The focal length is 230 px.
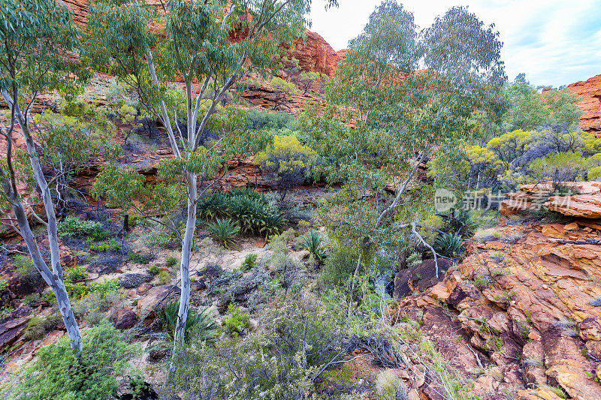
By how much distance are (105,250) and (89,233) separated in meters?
1.44

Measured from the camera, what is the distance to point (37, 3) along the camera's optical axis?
106 inches

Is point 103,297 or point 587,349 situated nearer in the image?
point 587,349

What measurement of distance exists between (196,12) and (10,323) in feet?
23.4

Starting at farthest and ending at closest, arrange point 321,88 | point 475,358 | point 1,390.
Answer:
point 321,88, point 475,358, point 1,390

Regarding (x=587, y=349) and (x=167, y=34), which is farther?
(x=167, y=34)

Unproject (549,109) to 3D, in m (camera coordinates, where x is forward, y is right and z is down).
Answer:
(18.66, 20.03, -7.25)

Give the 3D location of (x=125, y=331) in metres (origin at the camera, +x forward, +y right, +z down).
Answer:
(4.41, -3.34, 2.50)

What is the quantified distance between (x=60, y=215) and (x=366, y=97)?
12.2 metres

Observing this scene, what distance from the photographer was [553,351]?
3.30 m

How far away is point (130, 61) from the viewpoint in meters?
4.11

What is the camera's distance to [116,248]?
8.30m

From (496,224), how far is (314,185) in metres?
10.0

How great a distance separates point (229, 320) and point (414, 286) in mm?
5227

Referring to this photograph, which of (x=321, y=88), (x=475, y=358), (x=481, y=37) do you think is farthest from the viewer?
(x=321, y=88)

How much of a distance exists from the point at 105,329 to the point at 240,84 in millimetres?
4927

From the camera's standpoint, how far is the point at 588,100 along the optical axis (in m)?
22.4

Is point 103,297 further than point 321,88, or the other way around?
point 321,88

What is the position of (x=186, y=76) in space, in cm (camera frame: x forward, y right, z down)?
(433, -213, -230)

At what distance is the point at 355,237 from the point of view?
6.26 meters

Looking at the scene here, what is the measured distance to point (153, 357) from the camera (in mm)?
4508

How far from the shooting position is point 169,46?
14.0 feet

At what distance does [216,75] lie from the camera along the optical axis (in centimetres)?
439
